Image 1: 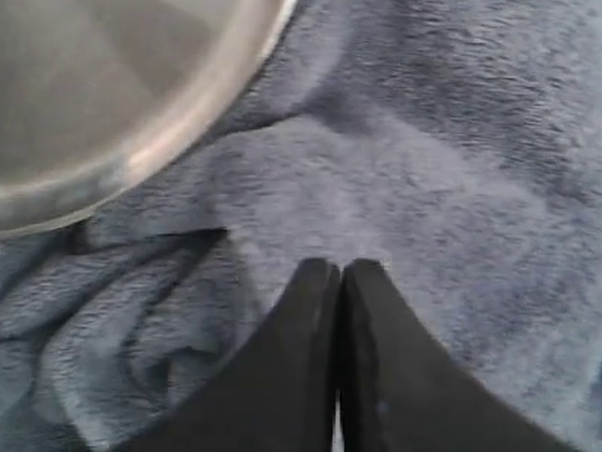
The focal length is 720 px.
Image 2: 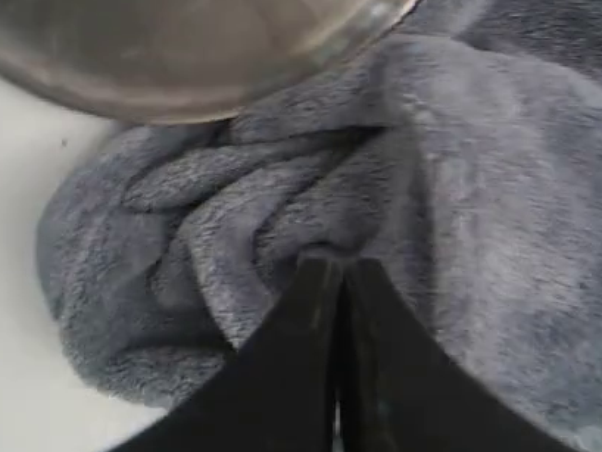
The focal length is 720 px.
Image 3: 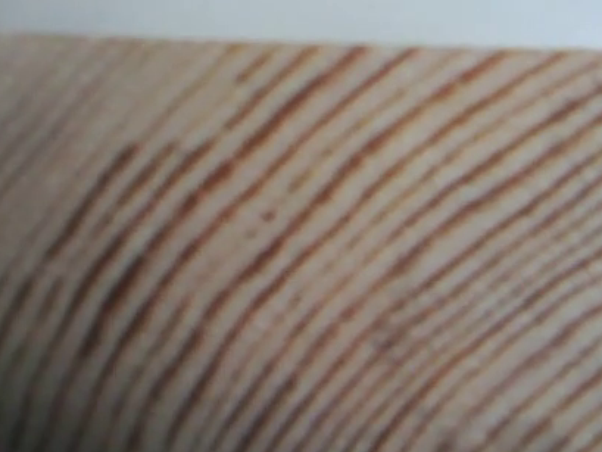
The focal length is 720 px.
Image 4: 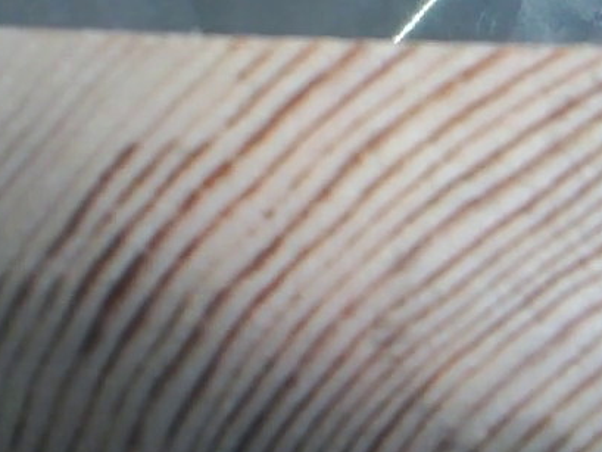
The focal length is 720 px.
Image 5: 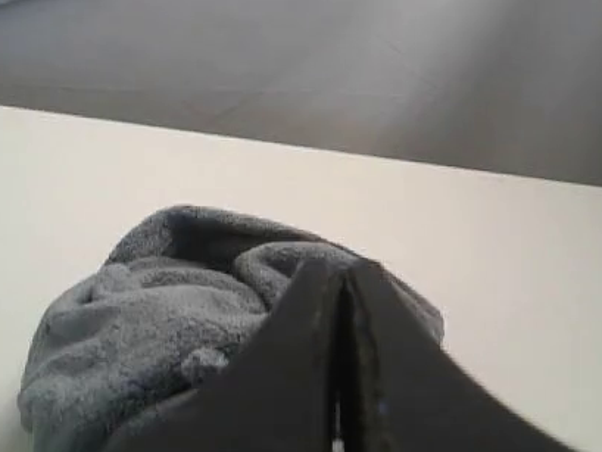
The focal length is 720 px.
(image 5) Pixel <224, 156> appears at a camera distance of 67 cm.
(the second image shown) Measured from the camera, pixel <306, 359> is 9 cm away.
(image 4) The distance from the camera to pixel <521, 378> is 7 cm.
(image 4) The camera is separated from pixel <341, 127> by 6 cm.
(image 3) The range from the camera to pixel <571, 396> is 6 cm.
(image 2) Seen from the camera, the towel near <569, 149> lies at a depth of 20 cm.
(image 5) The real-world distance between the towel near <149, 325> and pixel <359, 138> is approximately 89 cm.
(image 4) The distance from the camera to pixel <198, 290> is 7 cm.
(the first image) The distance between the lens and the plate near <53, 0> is 28 cm.
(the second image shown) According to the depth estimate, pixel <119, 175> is 29 cm from the camera.
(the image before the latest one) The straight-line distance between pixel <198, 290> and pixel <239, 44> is 2 cm.
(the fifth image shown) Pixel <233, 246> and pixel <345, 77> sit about 70 cm from each other.
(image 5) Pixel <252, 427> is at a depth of 7 cm.
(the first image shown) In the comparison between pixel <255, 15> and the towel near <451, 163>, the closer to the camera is the towel near <451, 163>.
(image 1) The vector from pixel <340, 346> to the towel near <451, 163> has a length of 12 cm.
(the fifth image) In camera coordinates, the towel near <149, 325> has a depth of 28 cm.
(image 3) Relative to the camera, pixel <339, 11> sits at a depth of 14 cm.
